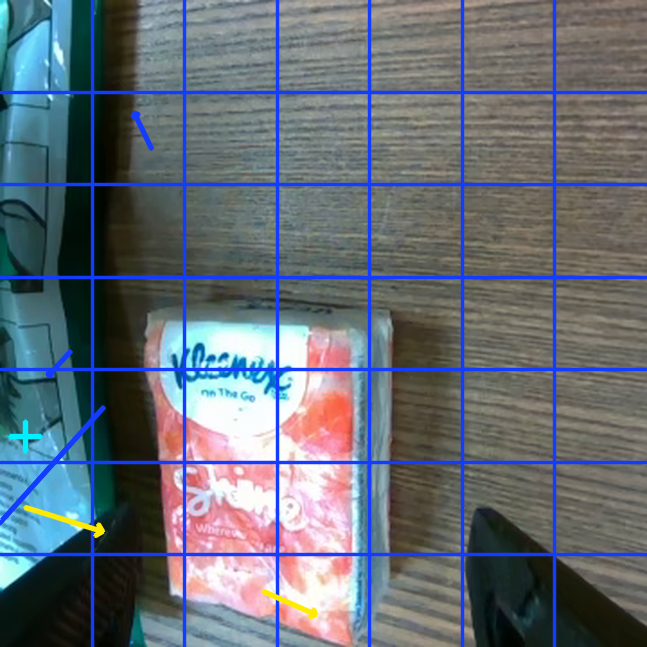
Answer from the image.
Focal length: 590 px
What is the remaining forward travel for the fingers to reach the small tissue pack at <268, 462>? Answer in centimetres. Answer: 3.0
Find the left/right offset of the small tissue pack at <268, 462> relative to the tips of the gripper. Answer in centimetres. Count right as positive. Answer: -0.8
